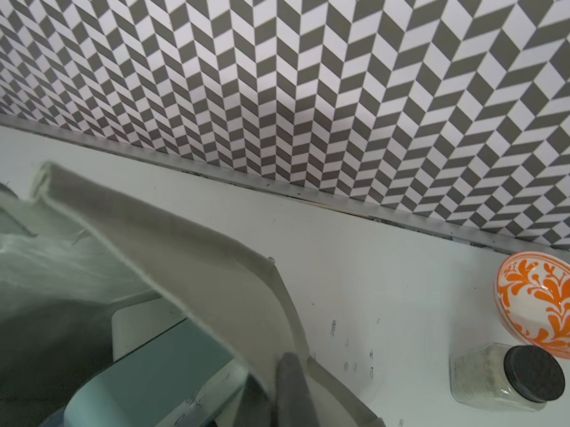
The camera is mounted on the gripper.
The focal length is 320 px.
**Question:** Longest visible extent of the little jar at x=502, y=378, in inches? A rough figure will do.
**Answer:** 4 in

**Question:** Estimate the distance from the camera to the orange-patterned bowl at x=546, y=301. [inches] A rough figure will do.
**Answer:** 16 in

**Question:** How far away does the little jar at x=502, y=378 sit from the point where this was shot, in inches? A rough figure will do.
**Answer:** 12 in

